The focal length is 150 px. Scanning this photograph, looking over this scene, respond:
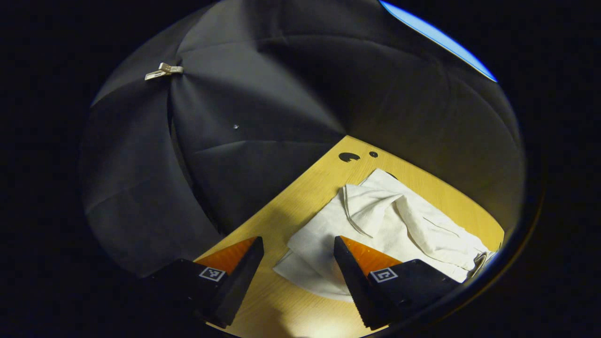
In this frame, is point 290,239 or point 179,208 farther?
point 179,208

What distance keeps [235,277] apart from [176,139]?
0.436m

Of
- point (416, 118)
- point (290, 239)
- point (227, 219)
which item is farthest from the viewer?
point (227, 219)

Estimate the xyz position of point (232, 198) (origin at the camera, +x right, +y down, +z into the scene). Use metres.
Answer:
(-0.244, 0.109, 0.499)

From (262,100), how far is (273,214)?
0.311 m

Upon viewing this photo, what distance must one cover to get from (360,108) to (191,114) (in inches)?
16.99

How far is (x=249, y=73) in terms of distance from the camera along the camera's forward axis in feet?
0.910

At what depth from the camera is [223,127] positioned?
36.5 centimetres

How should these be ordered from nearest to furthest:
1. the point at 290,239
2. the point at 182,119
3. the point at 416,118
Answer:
1. the point at 290,239
2. the point at 416,118
3. the point at 182,119

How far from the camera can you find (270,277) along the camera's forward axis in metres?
0.120

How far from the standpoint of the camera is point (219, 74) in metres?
0.256

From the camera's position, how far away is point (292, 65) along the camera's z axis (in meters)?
0.268

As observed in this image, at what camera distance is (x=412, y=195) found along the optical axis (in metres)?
0.228

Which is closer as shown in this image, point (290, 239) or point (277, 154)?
point (290, 239)

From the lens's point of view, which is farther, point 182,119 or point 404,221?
point 182,119

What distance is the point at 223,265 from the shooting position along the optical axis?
8.0 cm

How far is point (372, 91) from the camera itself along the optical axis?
0.801 ft

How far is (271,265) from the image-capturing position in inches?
5.20

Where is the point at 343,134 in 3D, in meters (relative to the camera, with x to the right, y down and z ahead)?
(0.124, -0.121, 0.399)

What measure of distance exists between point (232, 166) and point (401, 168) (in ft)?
1.559

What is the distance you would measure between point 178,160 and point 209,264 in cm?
41.7

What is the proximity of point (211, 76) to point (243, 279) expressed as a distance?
17.33 inches

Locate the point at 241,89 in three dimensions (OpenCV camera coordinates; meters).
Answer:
(-0.147, -0.235, 0.304)
